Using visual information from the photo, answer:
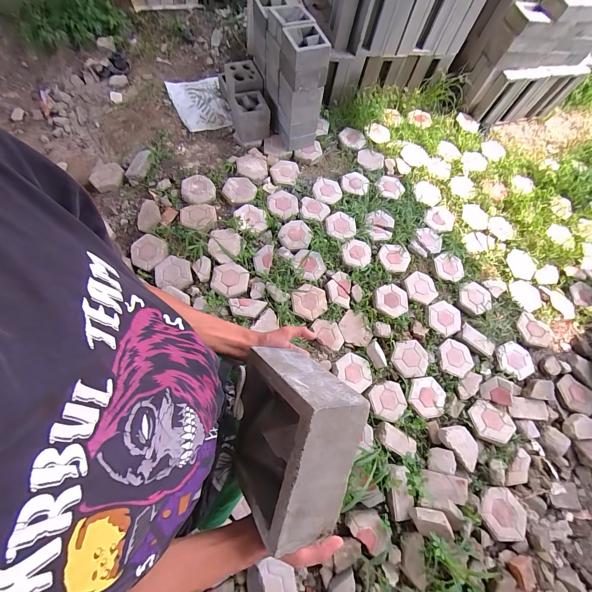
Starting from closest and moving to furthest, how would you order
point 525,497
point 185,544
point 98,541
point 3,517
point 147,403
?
1. point 3,517
2. point 98,541
3. point 147,403
4. point 185,544
5. point 525,497

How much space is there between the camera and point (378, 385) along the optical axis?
1.45m

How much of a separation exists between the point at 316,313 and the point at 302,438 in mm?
1212

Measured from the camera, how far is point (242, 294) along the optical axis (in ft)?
5.08

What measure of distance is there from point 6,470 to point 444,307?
1794 mm

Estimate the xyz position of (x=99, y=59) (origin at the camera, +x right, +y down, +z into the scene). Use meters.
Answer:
(-1.277, -1.538, 1.846)

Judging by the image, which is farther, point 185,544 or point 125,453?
point 185,544

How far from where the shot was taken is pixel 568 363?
1.50m

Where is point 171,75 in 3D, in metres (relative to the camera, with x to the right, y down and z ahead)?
(-0.908, -1.619, 2.067)

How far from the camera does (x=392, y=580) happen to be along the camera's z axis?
1.15 m

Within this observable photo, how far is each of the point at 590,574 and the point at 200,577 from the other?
185.4 centimetres

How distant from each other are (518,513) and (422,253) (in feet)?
4.44

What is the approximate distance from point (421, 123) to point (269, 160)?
1207mm

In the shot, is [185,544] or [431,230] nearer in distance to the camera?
[185,544]

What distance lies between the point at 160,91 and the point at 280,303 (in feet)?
5.58

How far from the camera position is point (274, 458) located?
42.8 cm

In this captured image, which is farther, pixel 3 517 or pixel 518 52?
pixel 518 52

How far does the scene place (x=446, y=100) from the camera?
210.9cm

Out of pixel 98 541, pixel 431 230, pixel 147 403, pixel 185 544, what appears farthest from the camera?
pixel 431 230

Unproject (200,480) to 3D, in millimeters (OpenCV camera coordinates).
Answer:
(-108, 208, 318)

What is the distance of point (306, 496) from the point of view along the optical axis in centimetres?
34.5

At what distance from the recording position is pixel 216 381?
1.178 feet

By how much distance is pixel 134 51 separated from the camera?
6.358ft
